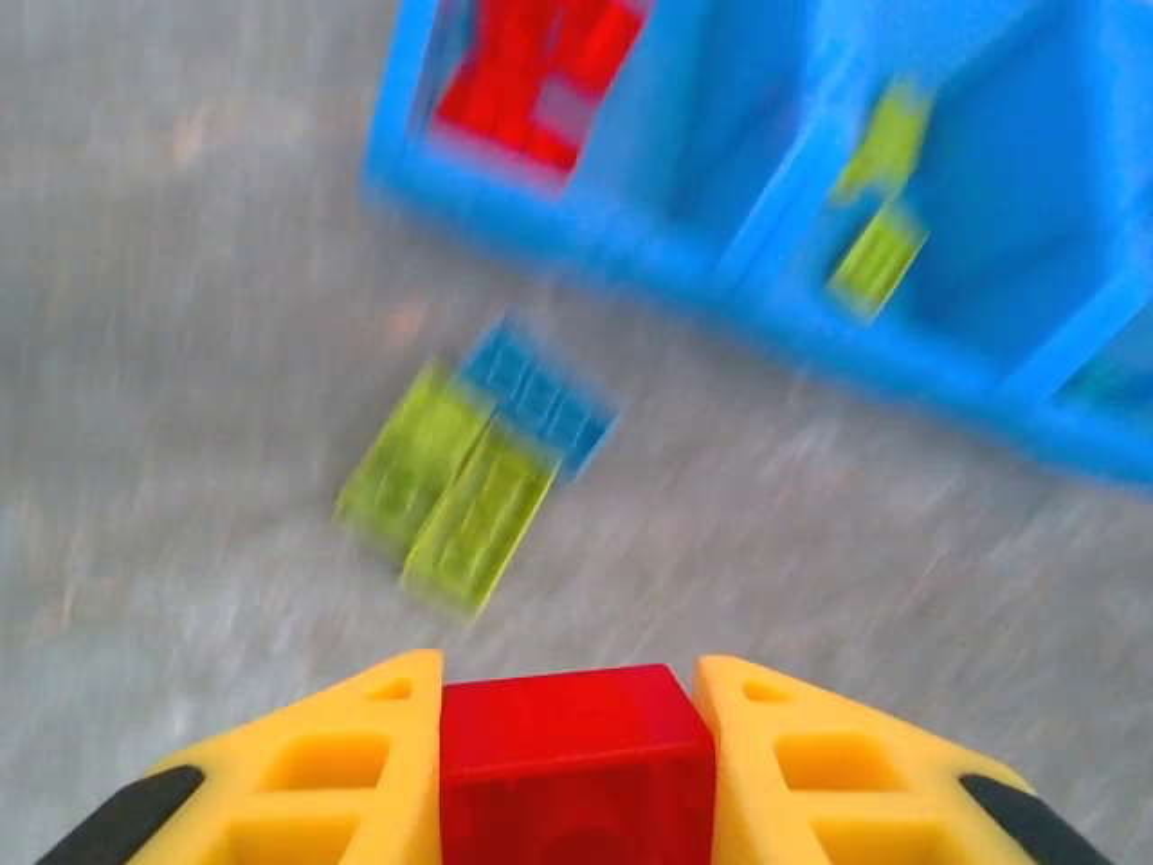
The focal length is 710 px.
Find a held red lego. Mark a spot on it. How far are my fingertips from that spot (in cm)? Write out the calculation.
Where the fingertips would meet: pixel (576, 696), depth ≈ 9.4 cm
Held red lego: pixel (573, 766), depth ≈ 6.8 cm
Ahead = object depth - fingertip depth = 6.8 - 9.4 = -2.6 cm
Right of the fingertips ≈ -0.1 cm
Down from the fingertips ≈ -0.2 cm
Total distance = √(ahead² + right² + down²) = √((-2.6)² + (-0.1)² + (-0.2)²) = 2.6 cm
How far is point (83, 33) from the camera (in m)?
0.28
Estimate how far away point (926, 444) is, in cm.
38.2
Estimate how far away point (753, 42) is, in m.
0.32
